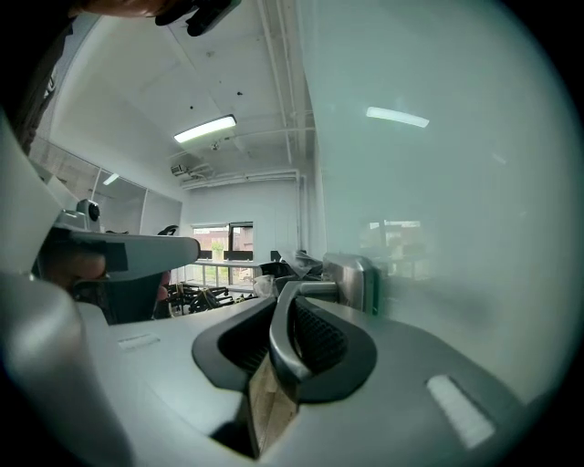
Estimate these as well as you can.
(1) depth check: pixel [220, 290] vs pixel [243, 164], which is farther
Solution: Pixel [243, 164]
(2) Give me the depth of pixel [219, 189]. (Unit: feet)
Solution: Approximately 12.2 ft
(3) In three-dimensional space, how far apart are pixel [248, 251] and pixel [243, 164], in feet?
Solution: Approximately 7.9 ft
(4) Depth to pixel [243, 212], please. (Unit: feet)
Solution: Approximately 11.8 ft
(5) Tell me how far into the scene pixel [248, 251] sits, measured from the camera. (Unit: feet)
Solution: Approximately 11.2 ft
